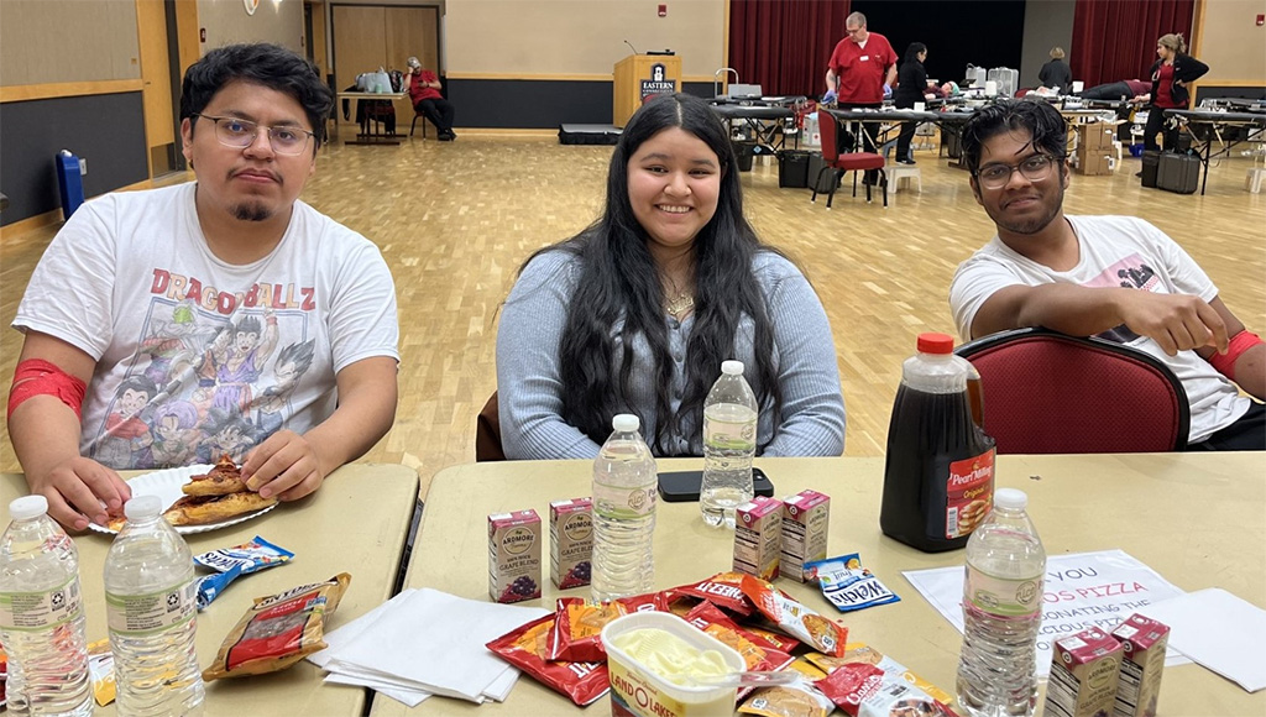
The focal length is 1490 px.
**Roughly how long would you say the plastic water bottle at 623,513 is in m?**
0.2m

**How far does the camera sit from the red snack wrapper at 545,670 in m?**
1.4m

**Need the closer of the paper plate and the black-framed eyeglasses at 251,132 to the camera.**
the paper plate

